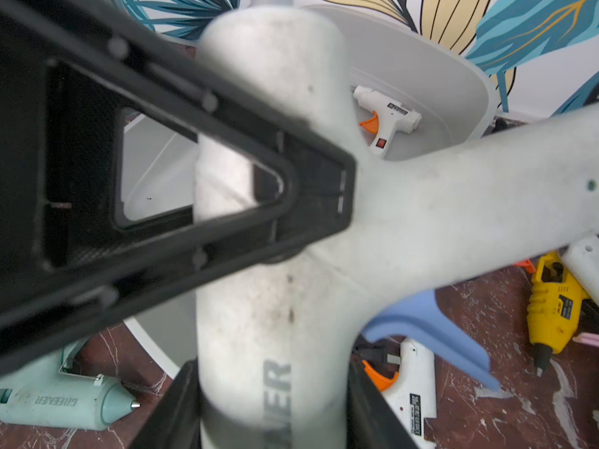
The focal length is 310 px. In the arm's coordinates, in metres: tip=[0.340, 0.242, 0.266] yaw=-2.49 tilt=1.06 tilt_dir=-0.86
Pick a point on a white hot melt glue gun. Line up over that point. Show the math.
White hot melt glue gun: at (266, 311)
Going straight down, the gripper lands at: (272, 377)
Gap right in the image: about 0.002 m
Gap up in the image: about 0.009 m
Image right, in the arm's axes = (cos(yaw), sin(yaw)) = (cos(-2.49), sin(-2.49)) = (-0.795, -0.606)
Image up, in the arm's axes = (-sin(yaw), cos(yaw)) = (0.606, -0.795)
Move = gap right * image right + gap up * image up = 0.002 * (-0.795, -0.606) + 0.009 * (0.606, -0.795) = (0.004, -0.008) m
Goal = tip + move = (0.340, 0.242) + (0.004, -0.008) = (0.344, 0.234) m
Distance to move = sqrt(0.004^2 + (-0.008)^2) = 0.009 m
Lined up before moving (within 0.02 m)? 0.009 < 0.02, so yes
